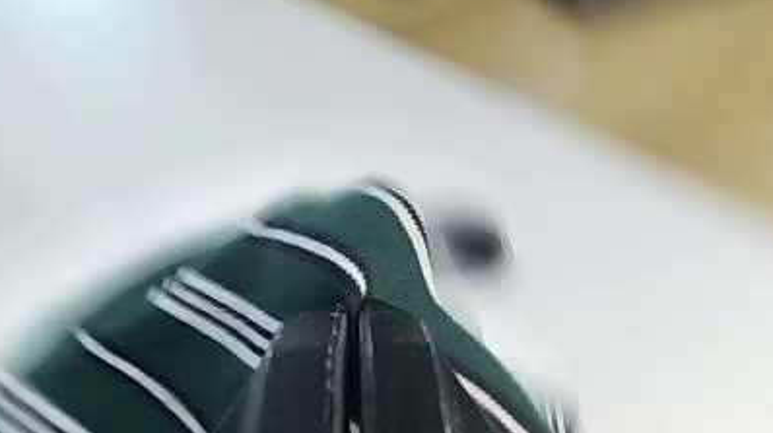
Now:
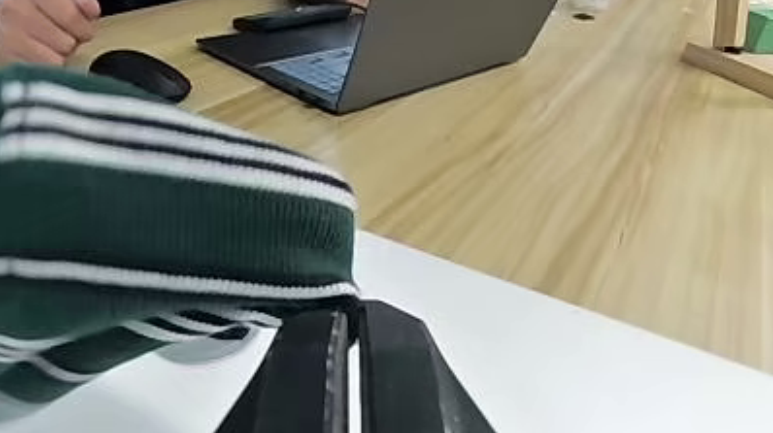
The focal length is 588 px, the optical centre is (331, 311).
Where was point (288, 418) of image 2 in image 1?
on the gripper
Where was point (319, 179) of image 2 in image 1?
moved
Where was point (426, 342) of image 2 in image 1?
on the gripper
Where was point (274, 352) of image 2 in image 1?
on the gripper
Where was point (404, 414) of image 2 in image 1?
on the gripper
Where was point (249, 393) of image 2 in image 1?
on the gripper
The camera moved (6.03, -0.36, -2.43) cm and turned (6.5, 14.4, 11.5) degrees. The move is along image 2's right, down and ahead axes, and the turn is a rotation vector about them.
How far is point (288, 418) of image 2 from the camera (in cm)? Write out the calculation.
Match in image 1: it moves with the camera, so can't triangulate
Estimated depth ~ 6.7 cm
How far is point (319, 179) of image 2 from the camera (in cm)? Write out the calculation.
Match in image 1: it moved, so can't triangulate
Estimated depth ~ 10.3 cm
